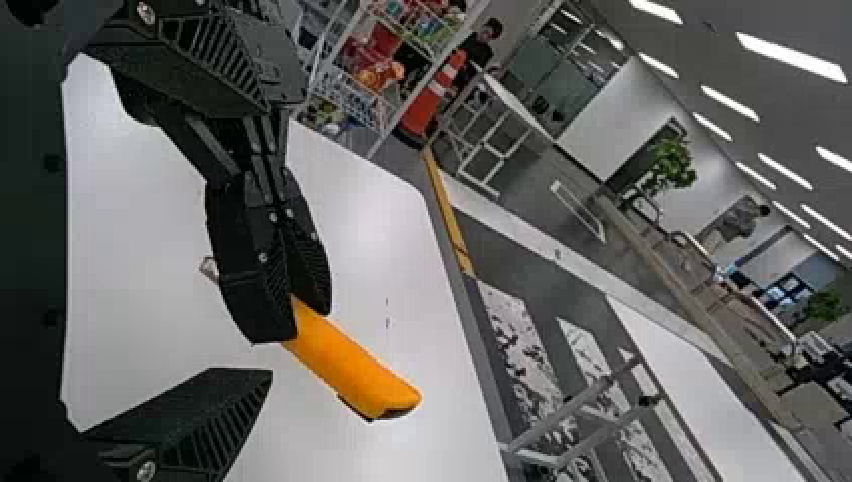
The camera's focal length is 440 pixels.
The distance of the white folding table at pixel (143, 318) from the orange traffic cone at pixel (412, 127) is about 329.3 cm.
